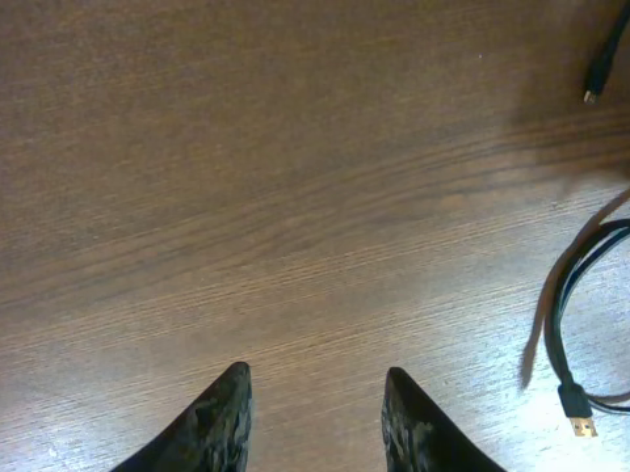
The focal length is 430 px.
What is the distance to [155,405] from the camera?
26.6 cm

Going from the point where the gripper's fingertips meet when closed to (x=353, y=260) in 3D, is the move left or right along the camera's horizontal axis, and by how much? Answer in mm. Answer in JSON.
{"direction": "right", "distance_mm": 23}

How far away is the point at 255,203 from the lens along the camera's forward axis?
0.25 meters

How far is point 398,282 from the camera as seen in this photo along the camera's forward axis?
0.886 ft

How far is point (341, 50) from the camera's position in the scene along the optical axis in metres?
0.24

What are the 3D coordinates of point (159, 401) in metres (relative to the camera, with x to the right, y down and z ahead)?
(-0.097, 0.103, 0.266)

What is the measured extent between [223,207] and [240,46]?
0.09m

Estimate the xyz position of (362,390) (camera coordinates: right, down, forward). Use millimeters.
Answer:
(32, 102, 279)

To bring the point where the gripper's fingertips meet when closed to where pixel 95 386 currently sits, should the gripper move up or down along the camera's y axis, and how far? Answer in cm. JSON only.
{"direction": "down", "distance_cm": 5.7}

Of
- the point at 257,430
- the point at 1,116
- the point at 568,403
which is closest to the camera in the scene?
the point at 1,116

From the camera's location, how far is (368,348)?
0.902 feet

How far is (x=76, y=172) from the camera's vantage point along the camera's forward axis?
0.787 ft

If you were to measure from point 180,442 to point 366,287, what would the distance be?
0.703 ft

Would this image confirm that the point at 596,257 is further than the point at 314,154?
Yes

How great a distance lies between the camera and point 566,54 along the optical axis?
0.850 ft

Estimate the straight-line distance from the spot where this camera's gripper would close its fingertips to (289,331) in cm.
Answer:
17.5

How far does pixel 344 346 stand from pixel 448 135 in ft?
0.48

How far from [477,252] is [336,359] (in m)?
0.11

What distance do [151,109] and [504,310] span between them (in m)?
0.25

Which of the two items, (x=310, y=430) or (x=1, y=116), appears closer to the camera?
(x=1, y=116)

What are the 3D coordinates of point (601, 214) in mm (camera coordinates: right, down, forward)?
(192, -14, 278)

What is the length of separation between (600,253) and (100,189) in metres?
0.32

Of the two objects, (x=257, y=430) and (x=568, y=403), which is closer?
(x=257, y=430)

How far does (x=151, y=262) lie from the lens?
9.92 inches

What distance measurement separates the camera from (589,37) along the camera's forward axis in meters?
0.26

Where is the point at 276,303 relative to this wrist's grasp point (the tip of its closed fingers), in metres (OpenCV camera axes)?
(-0.025, 0.008, 0.168)

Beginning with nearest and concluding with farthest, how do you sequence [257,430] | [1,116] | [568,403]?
[1,116], [257,430], [568,403]
